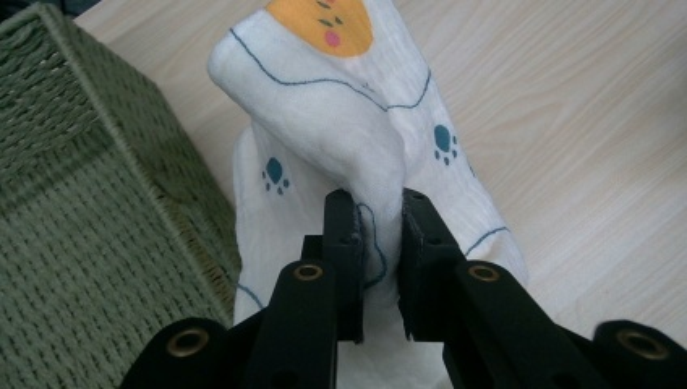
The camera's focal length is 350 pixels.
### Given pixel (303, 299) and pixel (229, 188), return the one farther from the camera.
Pixel (229, 188)

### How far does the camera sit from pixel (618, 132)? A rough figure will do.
31 cm

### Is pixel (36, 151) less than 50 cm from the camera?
Yes

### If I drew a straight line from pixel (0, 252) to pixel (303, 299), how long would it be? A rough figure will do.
39 cm

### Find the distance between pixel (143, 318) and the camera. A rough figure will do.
30 cm

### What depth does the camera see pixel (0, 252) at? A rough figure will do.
31 cm

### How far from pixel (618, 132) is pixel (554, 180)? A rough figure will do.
7 cm

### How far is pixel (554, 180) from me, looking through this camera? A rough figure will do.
30 cm

